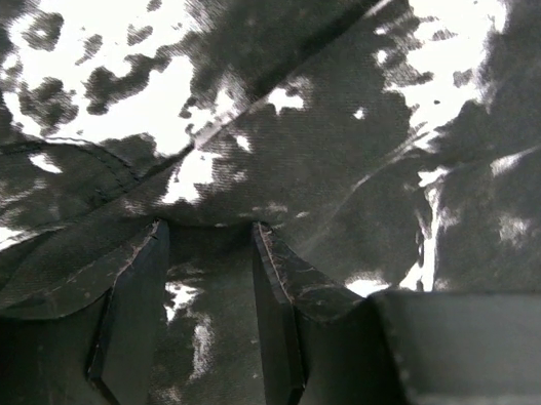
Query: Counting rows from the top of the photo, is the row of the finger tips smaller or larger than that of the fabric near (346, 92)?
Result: Larger
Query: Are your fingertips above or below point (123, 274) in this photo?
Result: Above
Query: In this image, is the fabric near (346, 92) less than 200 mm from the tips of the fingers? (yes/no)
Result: Yes
